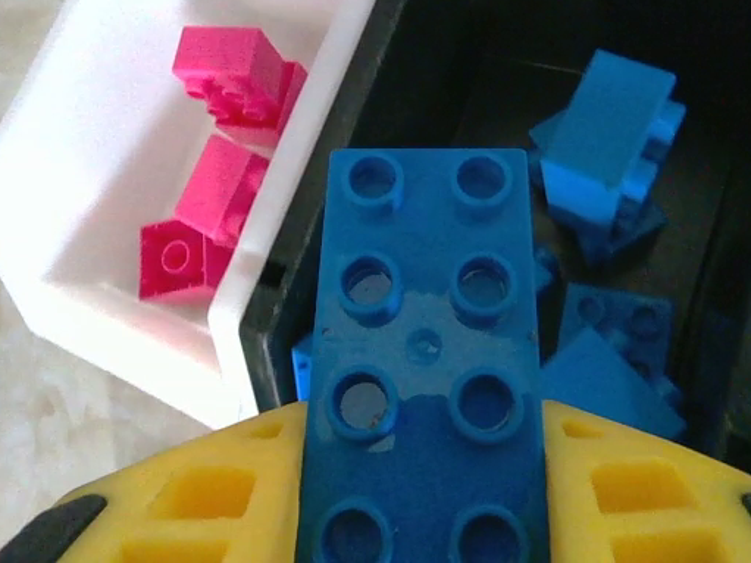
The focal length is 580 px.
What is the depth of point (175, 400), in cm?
20.2
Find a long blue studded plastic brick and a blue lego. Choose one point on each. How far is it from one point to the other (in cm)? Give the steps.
Long blue studded plastic brick: pixel (615, 133), depth ≈ 13.2 cm
Blue lego: pixel (425, 446), depth ≈ 7.2 cm
Offset in the image plane ≈ 6.6 cm
Depth offset = 13.2 − 7.2 = 6.0 cm
Distance = √(offset in the image plane² + depth offset²) = √(6.6² + 6.0²) = 8.9 cm
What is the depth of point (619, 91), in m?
0.134
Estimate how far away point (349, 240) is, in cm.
8.4
